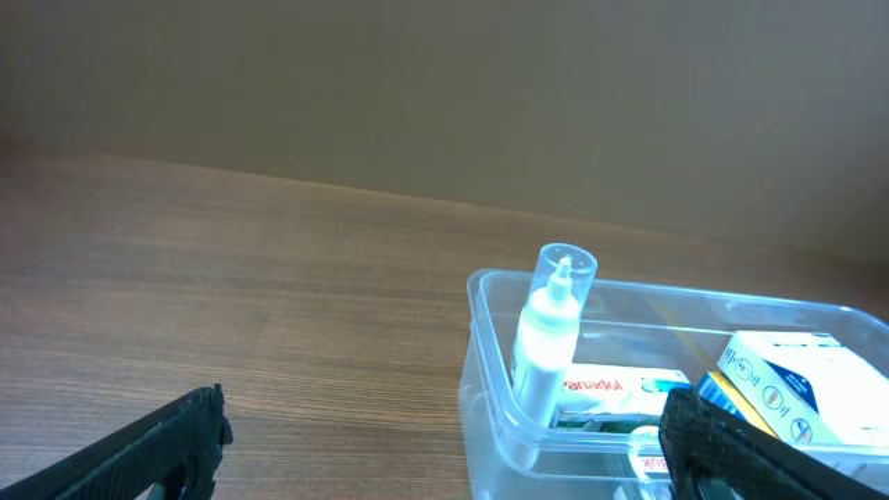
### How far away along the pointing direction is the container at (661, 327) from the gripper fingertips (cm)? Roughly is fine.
21 cm

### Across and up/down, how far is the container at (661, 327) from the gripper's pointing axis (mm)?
Right 164 mm and down 129 mm

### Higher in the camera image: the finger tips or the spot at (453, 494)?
The finger tips

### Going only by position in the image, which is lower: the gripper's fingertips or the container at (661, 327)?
The gripper's fingertips

